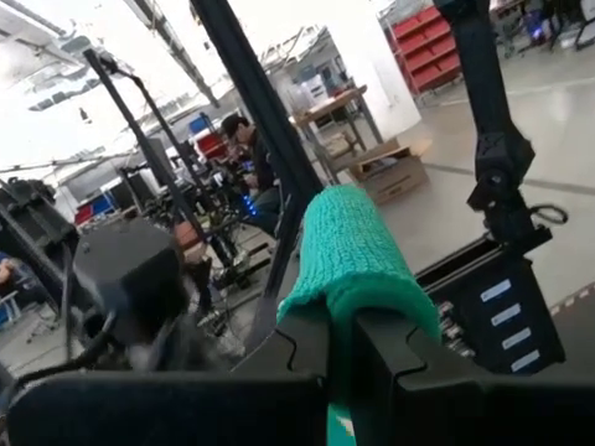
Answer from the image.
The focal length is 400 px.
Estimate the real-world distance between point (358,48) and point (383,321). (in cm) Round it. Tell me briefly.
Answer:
It's about 527 cm.
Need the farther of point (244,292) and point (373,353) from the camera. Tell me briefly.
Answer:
The farther one is point (244,292).
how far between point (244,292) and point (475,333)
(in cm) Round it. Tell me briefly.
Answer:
The distance is about 265 cm.
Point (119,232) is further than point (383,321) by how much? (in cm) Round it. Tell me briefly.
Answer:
by 20 cm
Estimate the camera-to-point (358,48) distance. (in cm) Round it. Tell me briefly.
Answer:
Approximately 485 cm.
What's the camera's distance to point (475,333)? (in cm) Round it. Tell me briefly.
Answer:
Close to 58 cm.
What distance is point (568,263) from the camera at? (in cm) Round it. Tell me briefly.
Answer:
Estimated at 171 cm.
